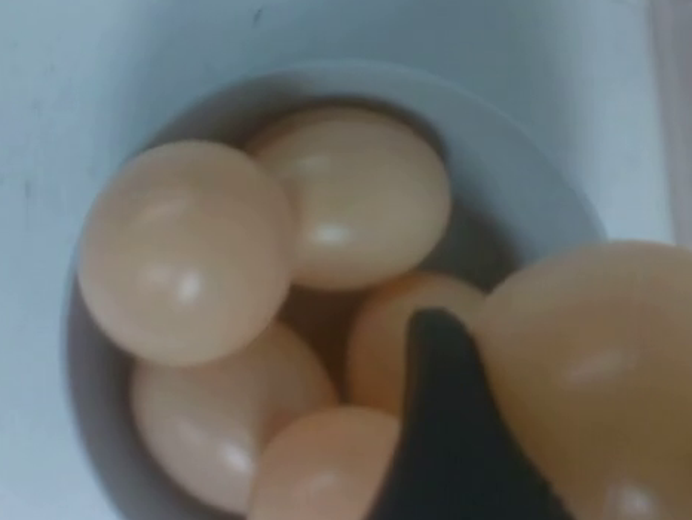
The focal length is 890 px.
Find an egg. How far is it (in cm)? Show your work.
Location: (186, 244)
Edge pixels: (179, 365), (193, 141)
Apparent size = sqrt((193 - 179)^2 + (365 - 141)^2) = 224 px
True size: about 4.3 cm
Depth = focal length * true size / apparent size = 890 * 4.3 / 224 = 17.1 cm
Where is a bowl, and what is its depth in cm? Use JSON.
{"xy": [499, 239], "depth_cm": 22.8}
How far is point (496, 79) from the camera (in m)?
0.243
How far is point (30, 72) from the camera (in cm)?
23.9
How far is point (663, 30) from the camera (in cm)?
24.0
